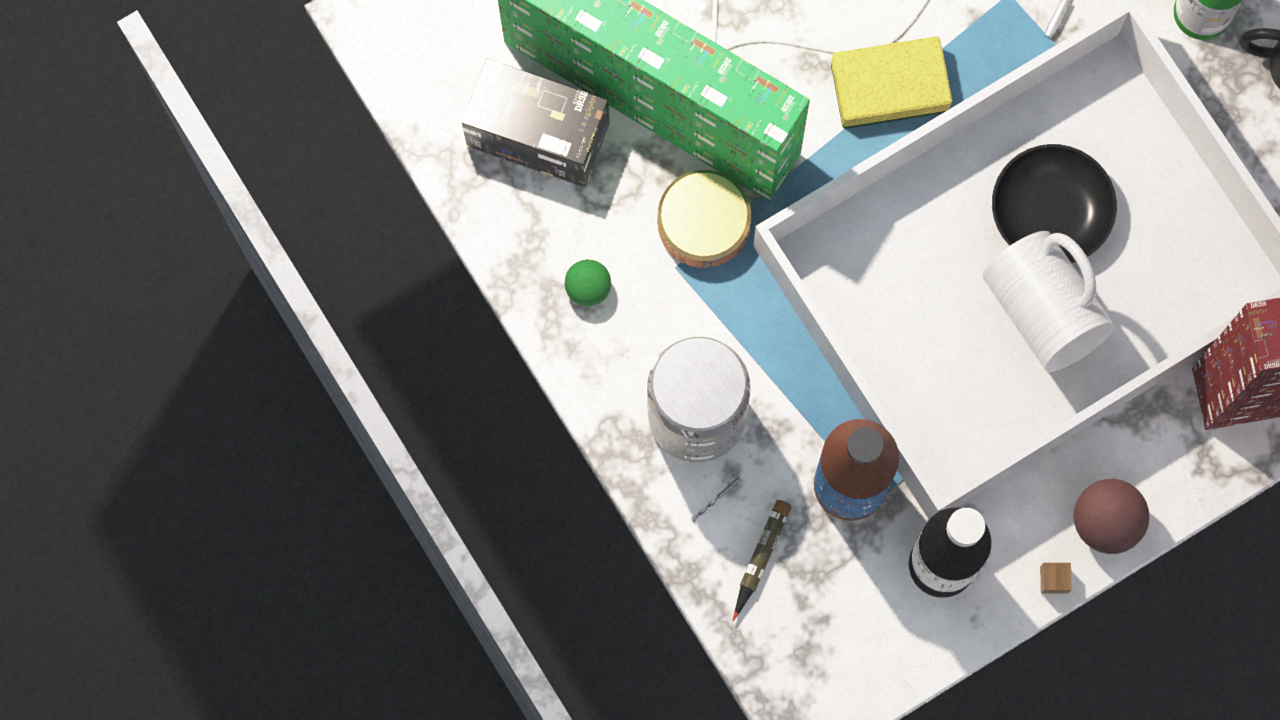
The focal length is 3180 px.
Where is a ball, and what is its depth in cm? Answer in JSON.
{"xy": [587, 282], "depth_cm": 285.4}
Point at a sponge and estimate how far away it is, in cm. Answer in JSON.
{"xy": [891, 82], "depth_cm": 289.9}
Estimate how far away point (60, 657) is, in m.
3.580
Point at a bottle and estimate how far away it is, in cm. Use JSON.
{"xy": [855, 469], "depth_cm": 268.2}
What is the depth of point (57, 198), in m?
3.687
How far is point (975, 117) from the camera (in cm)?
290.5
